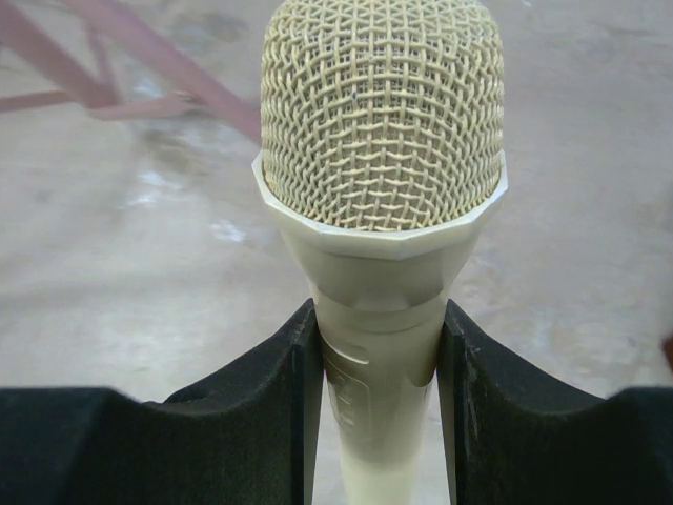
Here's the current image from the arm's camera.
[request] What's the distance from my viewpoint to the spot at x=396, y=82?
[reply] ~7.4cm
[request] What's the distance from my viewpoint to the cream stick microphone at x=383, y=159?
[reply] ~7.8cm
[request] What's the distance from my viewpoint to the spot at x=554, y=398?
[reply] ~6.7cm
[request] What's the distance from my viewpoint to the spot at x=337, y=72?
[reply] ~7.5cm
